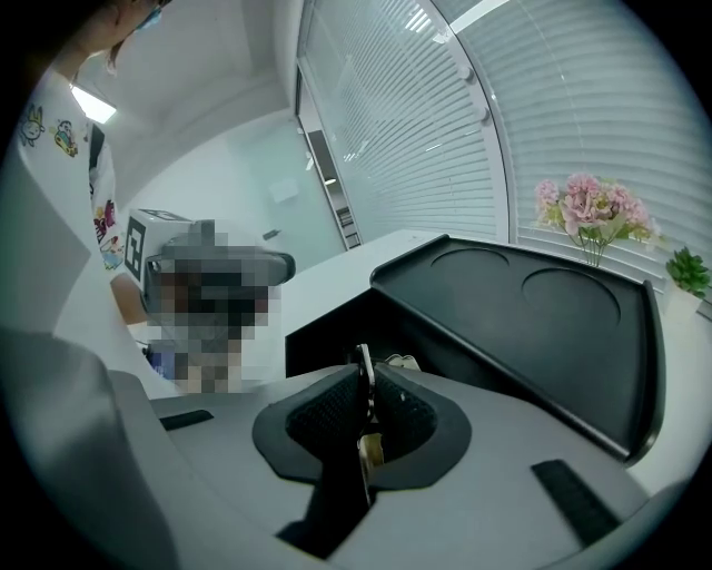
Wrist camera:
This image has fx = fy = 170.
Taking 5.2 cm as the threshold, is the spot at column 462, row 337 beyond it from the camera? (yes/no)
yes
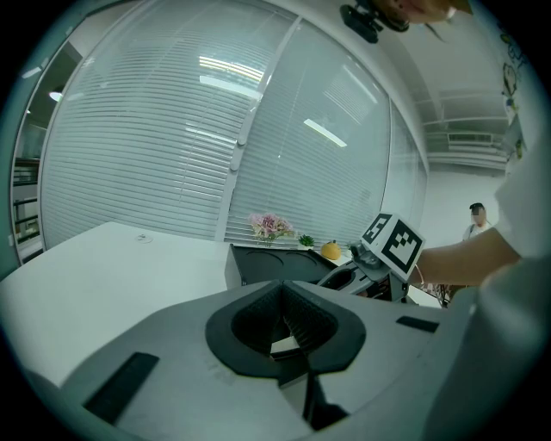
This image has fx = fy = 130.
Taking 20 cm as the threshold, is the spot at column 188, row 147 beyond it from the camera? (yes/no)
yes
